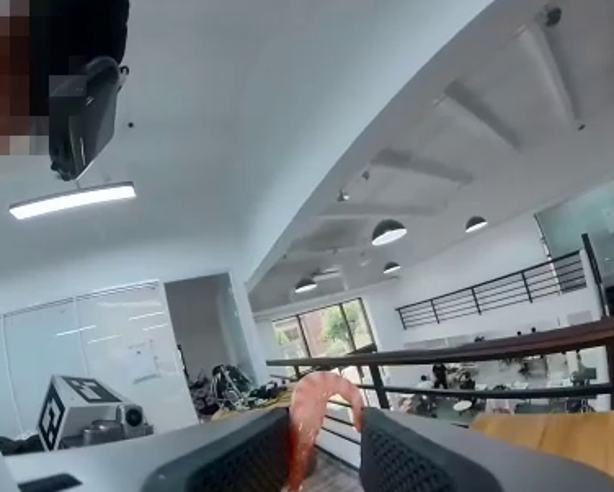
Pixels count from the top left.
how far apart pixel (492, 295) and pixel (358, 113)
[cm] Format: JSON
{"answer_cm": 544.6}
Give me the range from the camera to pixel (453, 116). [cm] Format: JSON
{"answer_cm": 307.7}
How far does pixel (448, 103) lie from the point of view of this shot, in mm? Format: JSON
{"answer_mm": 2872}
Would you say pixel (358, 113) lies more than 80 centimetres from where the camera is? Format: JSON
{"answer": true}
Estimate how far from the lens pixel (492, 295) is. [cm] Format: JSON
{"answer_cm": 459.5}
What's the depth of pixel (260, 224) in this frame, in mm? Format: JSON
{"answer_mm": 2401}
